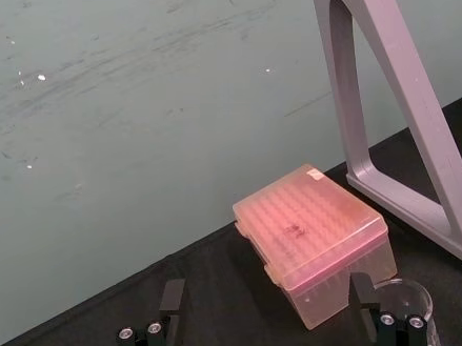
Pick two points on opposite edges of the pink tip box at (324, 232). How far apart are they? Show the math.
Physical span ~ 8.2 cm
Endpoints: (265, 272), (368, 204)
Apparent span = sqrt((368 - 265)**2 + (272 - 204)**2) = 123 px
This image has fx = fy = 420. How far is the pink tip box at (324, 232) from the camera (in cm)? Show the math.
Depth = focal length * physical span / apparent span = 420 * 8.2 / 123 = 28.0 cm
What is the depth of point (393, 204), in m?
0.330
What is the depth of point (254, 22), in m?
0.675
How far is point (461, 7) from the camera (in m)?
0.775
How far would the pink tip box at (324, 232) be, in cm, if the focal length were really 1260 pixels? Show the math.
Depth = focal length * physical span / apparent span = 1260 * 8.2 / 123 = 84.0 cm
